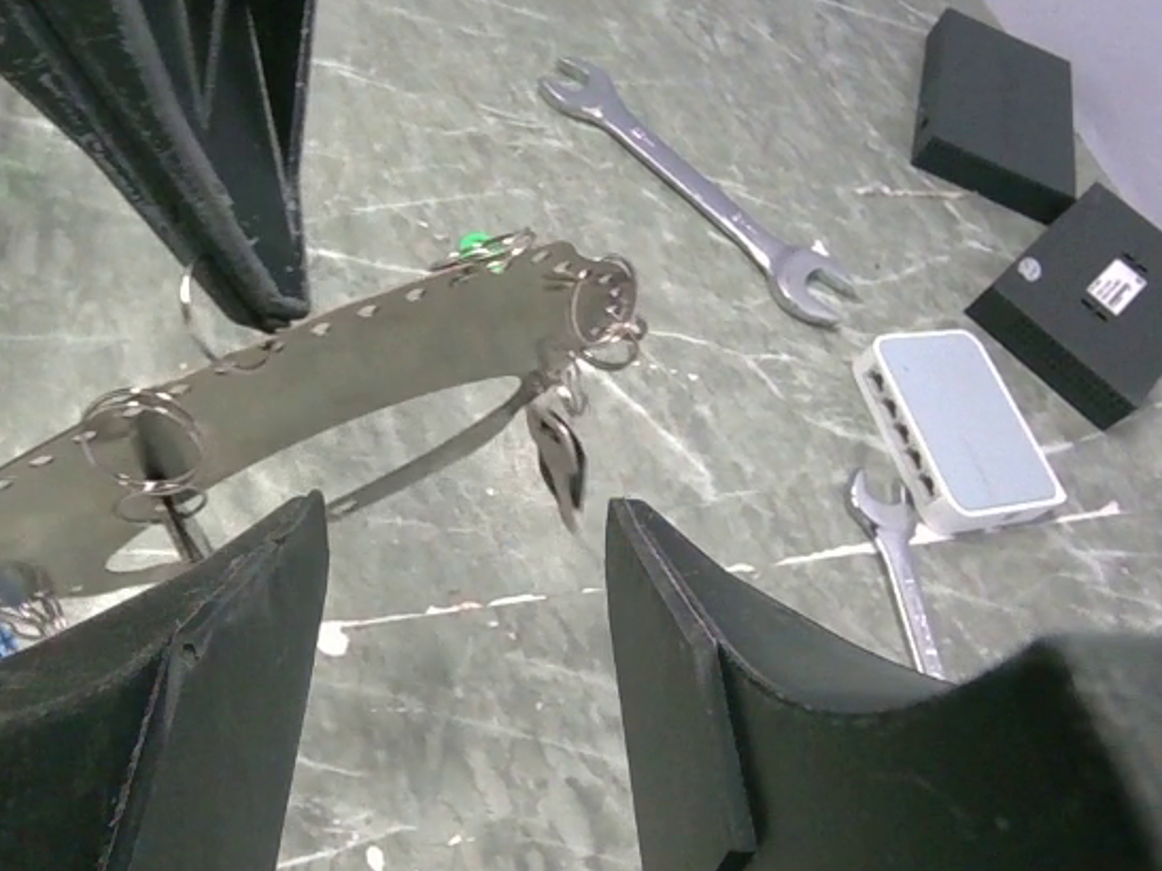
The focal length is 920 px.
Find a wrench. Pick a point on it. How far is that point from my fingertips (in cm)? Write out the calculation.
Where the fingertips would meet: pixel (467, 522), depth ≈ 14.9 cm
Wrench: pixel (583, 100), depth ≈ 54.4 cm
Ahead = object depth - fingertip depth = 54.4 - 14.9 = 39.5 cm
Right of the fingertips ≈ 5.3 cm
Down from the fingertips ≈ -19.9 cm
Distance = √(ahead² + right² + down²) = √(39.5² + 5.3² + (-19.9)²) = 44.5 cm
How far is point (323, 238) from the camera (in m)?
0.453
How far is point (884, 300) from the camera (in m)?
0.523
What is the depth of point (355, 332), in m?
0.178
